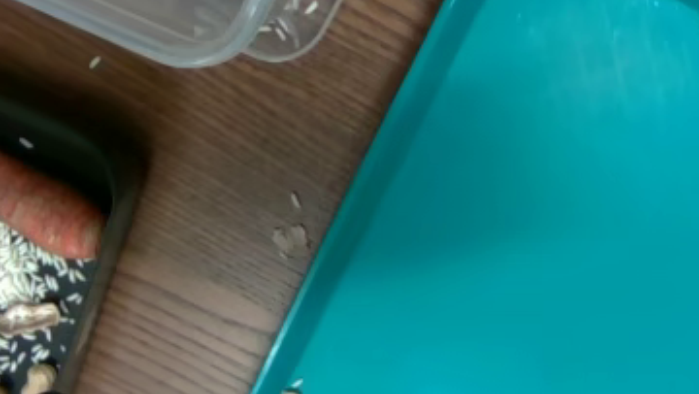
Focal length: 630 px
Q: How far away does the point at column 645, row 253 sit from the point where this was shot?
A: 26 cm
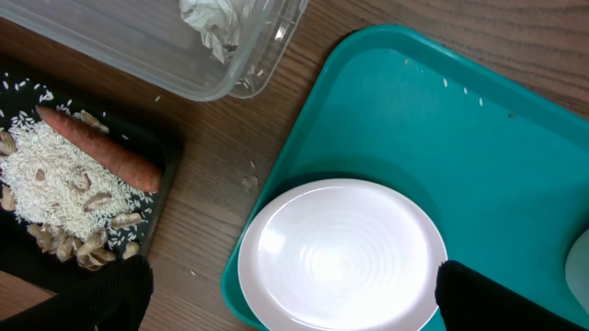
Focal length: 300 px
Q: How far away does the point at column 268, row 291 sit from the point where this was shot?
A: 30 cm
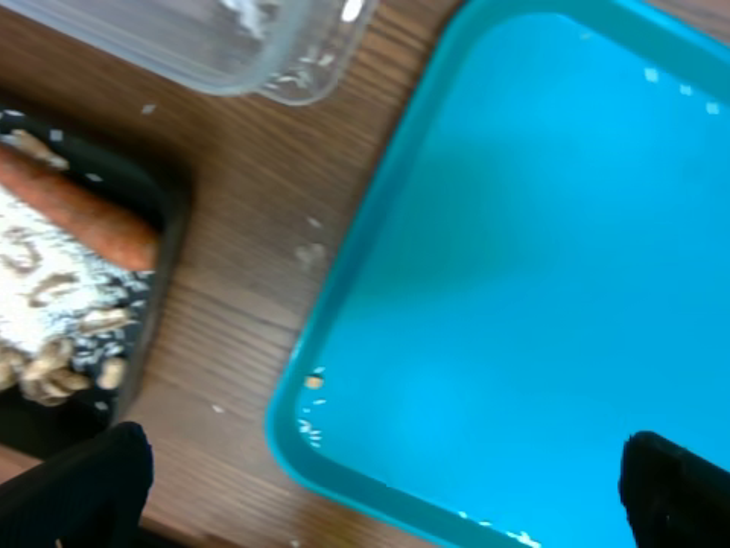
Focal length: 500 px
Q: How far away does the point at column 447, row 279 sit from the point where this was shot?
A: 26 cm
